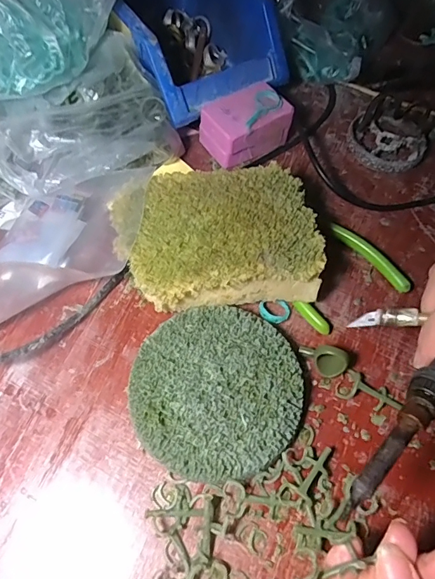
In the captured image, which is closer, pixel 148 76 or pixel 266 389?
pixel 266 389

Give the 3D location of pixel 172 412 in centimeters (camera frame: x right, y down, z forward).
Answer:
(-2.6, 7.1, 24.5)

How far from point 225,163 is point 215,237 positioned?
11.2 centimetres

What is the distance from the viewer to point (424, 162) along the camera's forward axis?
385mm

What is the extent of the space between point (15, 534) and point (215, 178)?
246 mm

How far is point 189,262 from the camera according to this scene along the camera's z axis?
0.889ft

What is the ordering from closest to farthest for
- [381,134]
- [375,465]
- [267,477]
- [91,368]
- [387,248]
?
[375,465] → [267,477] → [91,368] → [387,248] → [381,134]

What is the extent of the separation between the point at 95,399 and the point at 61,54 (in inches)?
9.65

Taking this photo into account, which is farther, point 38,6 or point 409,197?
point 409,197

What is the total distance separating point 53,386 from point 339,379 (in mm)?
185

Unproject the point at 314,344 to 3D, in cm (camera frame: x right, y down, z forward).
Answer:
(6.7, 3.8, 29.3)

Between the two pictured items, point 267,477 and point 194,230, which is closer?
point 267,477

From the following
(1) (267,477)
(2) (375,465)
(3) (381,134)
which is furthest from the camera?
(3) (381,134)

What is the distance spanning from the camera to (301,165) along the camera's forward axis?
0.378m

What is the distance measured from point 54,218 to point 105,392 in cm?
12.9

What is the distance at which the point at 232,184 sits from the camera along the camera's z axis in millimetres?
294

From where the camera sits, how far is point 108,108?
32.9 centimetres

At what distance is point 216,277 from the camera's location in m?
0.265

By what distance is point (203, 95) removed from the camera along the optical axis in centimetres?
36.2

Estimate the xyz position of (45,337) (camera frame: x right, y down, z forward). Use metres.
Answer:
(-0.109, 0.031, 0.270)

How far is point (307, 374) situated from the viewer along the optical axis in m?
0.285

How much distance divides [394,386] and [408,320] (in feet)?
0.205

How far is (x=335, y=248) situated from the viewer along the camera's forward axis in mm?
335
